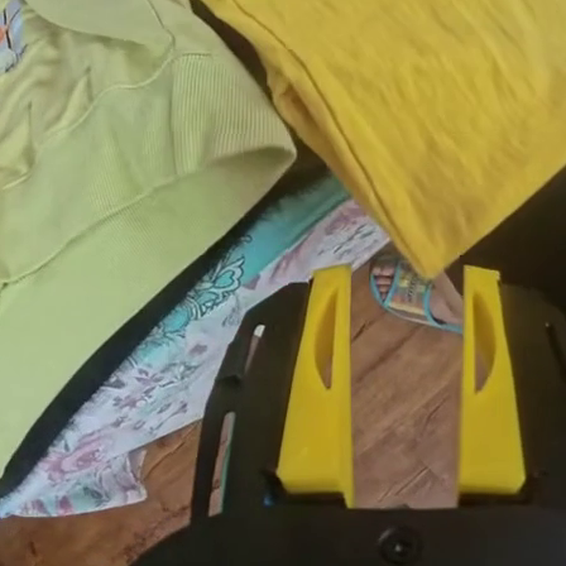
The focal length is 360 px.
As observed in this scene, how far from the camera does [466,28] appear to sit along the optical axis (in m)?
0.159

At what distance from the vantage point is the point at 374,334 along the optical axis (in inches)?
28.52

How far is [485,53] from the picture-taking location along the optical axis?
0.501 ft

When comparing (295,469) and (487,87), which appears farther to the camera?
(487,87)

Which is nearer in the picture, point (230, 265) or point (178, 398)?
point (230, 265)

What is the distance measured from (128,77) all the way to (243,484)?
0.679 ft

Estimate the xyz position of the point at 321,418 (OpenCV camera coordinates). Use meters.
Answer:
(0.007, 0.029, 0.075)

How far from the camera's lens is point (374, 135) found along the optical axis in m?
0.156

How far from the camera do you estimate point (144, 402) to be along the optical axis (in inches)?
13.62

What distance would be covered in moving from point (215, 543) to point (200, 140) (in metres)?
0.158

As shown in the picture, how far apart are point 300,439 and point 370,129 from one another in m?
0.139

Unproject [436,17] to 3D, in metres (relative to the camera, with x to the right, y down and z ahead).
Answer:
(0.078, -0.159, 0.162)

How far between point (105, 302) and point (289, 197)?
137 mm

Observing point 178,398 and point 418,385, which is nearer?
point 178,398

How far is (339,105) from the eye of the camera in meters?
0.157

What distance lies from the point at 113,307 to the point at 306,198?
0.467ft

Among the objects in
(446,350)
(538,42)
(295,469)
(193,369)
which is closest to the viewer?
(295,469)

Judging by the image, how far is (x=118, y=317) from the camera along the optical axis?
0.767ft

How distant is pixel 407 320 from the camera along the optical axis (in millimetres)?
696

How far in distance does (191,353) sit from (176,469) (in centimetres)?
69.7

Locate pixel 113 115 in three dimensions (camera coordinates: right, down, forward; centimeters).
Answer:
(-10.3, -8.9, 18.8)

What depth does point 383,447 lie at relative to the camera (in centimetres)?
69.0

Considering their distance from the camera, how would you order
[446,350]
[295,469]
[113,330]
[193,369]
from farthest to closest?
[446,350] > [193,369] > [113,330] > [295,469]
